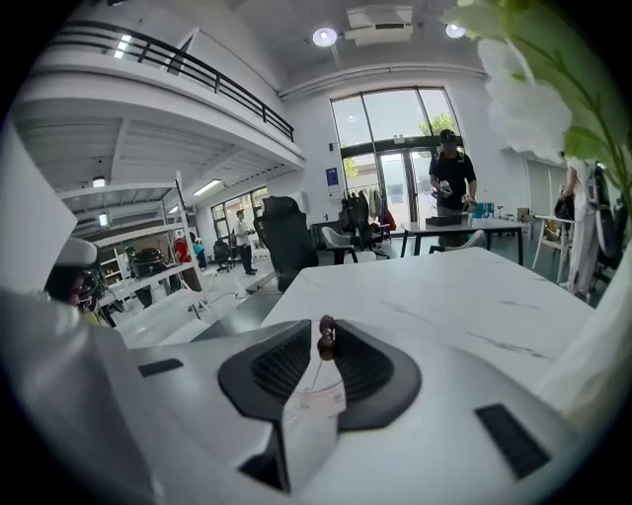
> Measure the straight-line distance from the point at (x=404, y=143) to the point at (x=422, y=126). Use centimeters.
Approximately 78.7 centimeters.
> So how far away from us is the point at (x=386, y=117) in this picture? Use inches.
About 121.7 inches.
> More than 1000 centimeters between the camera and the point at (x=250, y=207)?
No
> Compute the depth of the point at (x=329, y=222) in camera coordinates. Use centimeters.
Depth: 410.7 centimeters.
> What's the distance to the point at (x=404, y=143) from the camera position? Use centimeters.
Roughly 314.9 centimeters from the viewpoint.
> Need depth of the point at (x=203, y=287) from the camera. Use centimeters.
The depth is 133.7 centimeters.
